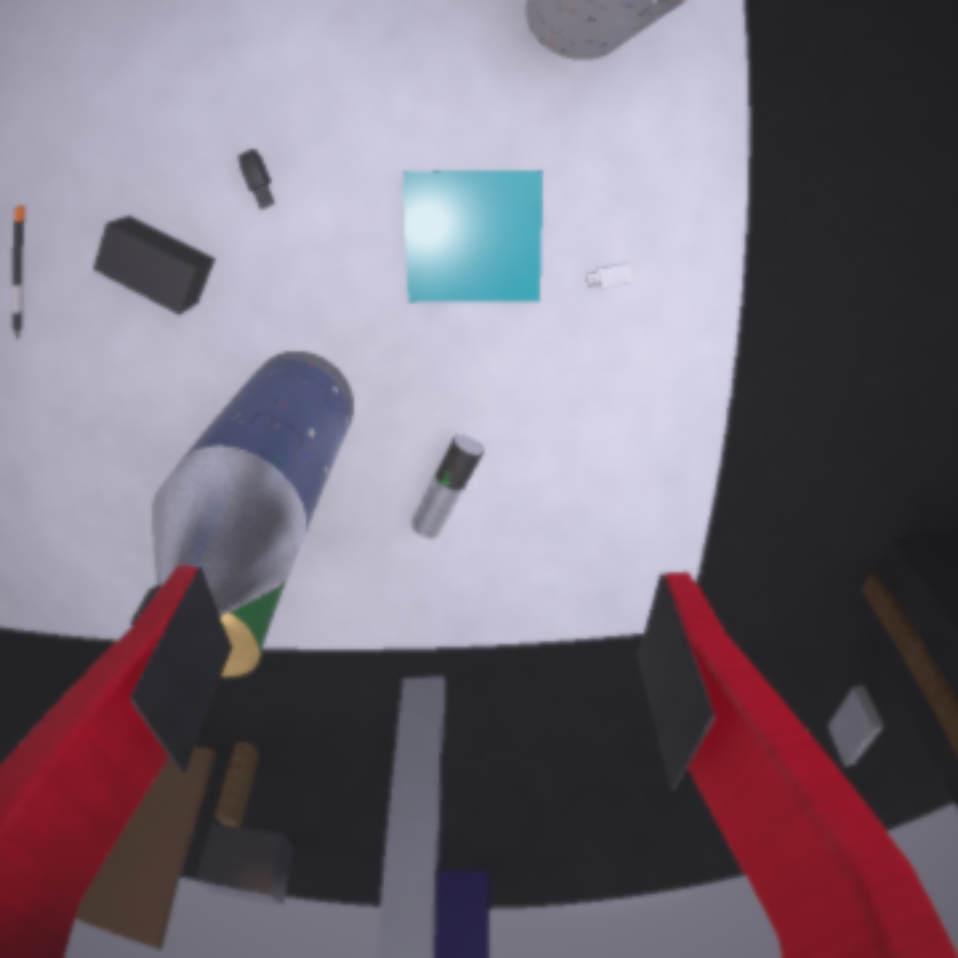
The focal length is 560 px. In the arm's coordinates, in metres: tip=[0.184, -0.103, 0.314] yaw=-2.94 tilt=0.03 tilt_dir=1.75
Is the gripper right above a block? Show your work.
Block: pixel (153, 264)
Going straight down, the gripper lands at: (460, 303)
Gap right in the image ≈ -0.168 m
Gap up in the image ≈ 0.040 m
Image right, in the arm's axes = (cos(yaw), sin(yaw)) = (cos(-2.94), sin(-2.94)) = (-0.980, -0.200)
Image up, in the arm's axes = (-sin(yaw), cos(yaw)) = (0.200, -0.980)
Move = gap right × image right + gap up × image up = -0.168 × (-0.980, -0.200) + 0.040 × (0.200, -0.980) = (0.173, -0.006) m
New position = tip + move = (0.184, -0.103) + (0.173, -0.006) = (0.357, -0.109) m
Length of the move = √(0.173² + (-0.006)²) = 0.173 m
Lined up (within 0.02 m)? 0.173 ≥ 0.02, so no
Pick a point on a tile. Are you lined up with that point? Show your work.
Tile: pixel (472, 235)
Going straight down, the gripper lands at: (460, 303)
Gap right in the image ≈ 0.006 m
Gap up in the image ≈ 0.040 m
Image right, in the arm's axes = (cos(yaw), sin(yaw)) = (cos(-2.94), sin(-2.94)) = (-0.980, -0.200)
Image up, in the arm's axes = (-sin(yaw), cos(yaw)) = (0.200, -0.980)
Move = gap right × image right + gap up × image up = 0.006 × (-0.980, -0.200) + 0.040 × (0.200, -0.980) = (0.002, -0.040) m
New position = tip + move = (0.184, -0.103) + (0.002, -0.040) = (0.186, -0.143) m
Length of the move = √(0.002² + (-0.040)²) = 0.040 m
Lined up (within 0.02 m)? 0.040 ≥ 0.02, so no
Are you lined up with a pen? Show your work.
Pen: pixel (17, 267)
Going straight down, the gripper lands at: (460, 303)
Gap right in the image ≈ -0.296 m
Gap up in the image ≈ 0.053 m
Image right, in the arm's axes = (cos(yaw), sin(yaw)) = (cos(-2.94), sin(-2.94)) = (-0.980, -0.200)
Image up, in the arm's axes = (-sin(yaw), cos(yaw)) = (0.200, -0.980)
Move = gap right × image right + gap up × image up = -0.296 × (-0.980, -0.200) + 0.053 × (0.200, -0.980) = (0.301, 0.007) m
New position = tip + move = (0.184, -0.103) + (0.301, 0.007) = (0.485, -0.096) m
Length of the move = √(0.301² + 0.007²) = 0.301 m
Lined up (within 0.02 m)? 0.301 ≥ 0.02, so no
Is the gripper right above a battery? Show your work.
Battery: pixel (448, 485)
Going straight down, the gripper lands at: (460, 303)
Gap right in the image ≈ -0.008 m
Gap up in the image ≈ -0.107 m
Image right, in the arm's axes = (cos(yaw), sin(yaw)) = (cos(-2.94), sin(-2.94)) = (-0.980, -0.200)
Image up, in the arm's axes = (-sin(yaw), cos(yaw)) = (0.200, -0.980)
Move = gap right × image right + gap up × image up = -0.008 × (-0.980, -0.200) + (-0.107) × (0.200, -0.980) = (-0.014, 0.106) m
New position = tip + move = (0.184, -0.103) + (-0.014, 0.106) = (0.170, 0.003) m
Length of the move = √((-0.014)² + 0.106²) = 0.107 m
Lined up (within 0.02 m)? 0.107 ≥ 0.02, so no
